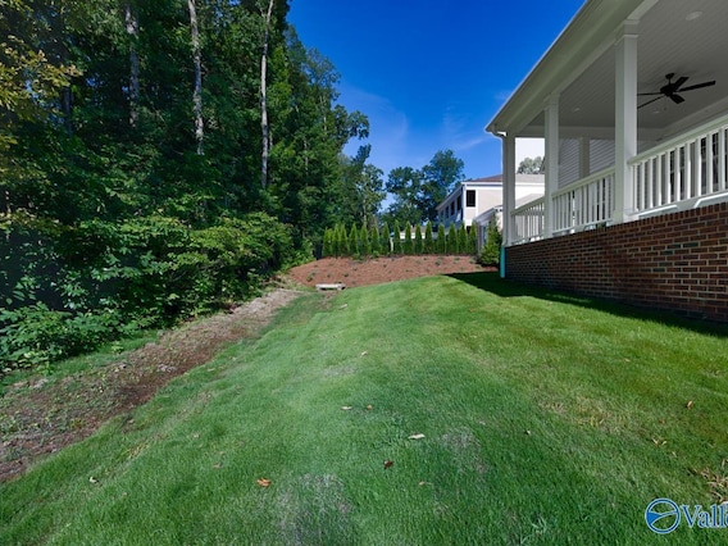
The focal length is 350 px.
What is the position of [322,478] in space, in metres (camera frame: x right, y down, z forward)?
(-0.21, 1.03, 1.74)

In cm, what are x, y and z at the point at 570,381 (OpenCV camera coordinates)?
(142, 74, 237)

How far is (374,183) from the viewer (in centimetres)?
4089

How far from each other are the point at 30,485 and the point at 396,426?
229cm

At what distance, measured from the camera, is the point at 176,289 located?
734cm

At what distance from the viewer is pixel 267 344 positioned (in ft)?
17.9

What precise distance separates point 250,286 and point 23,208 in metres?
5.88

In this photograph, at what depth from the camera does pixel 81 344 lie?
4.94m

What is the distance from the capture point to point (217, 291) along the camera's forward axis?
9.02 meters

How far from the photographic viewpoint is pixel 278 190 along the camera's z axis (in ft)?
57.7

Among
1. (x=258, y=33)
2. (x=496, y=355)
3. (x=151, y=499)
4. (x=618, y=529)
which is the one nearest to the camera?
(x=618, y=529)

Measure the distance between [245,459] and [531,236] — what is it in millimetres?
6736

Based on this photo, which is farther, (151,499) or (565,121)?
(565,121)

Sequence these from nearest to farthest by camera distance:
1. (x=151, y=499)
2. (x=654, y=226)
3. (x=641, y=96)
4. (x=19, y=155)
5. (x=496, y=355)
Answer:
(x=151, y=499) → (x=496, y=355) → (x=654, y=226) → (x=19, y=155) → (x=641, y=96)

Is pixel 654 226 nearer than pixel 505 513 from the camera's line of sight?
No

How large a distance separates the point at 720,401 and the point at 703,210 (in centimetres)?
222

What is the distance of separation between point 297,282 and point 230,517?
41.1ft

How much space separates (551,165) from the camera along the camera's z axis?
6210 mm

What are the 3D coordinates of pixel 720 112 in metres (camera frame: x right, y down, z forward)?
(7.40, -3.33, 7.12)

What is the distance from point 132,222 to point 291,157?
493 inches

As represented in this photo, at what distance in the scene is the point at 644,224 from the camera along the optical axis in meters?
3.93

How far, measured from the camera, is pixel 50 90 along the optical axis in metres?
4.59

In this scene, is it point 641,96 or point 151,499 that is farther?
point 641,96
